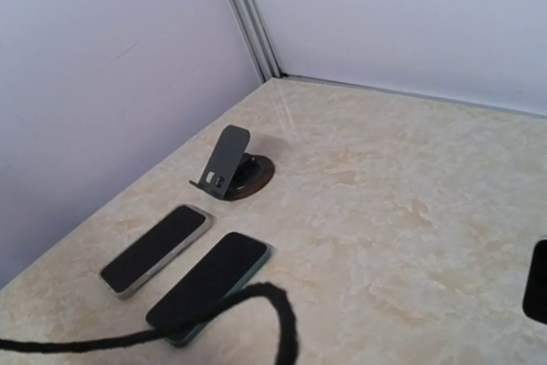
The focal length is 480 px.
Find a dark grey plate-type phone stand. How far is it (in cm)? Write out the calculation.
Pixel: (233, 174)
Edge pixels: (212, 152), (264, 186)
Size in the image = sqrt((264 - 212)**2 + (186 - 152)**2) = 62 px
Physical size ~ 8.7 cm
Distance = focal length * physical size / size in the image = 480 * 8.7 / 62 = 67.4 cm
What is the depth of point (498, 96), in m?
0.594
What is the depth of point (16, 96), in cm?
66.8
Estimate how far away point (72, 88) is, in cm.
71.8
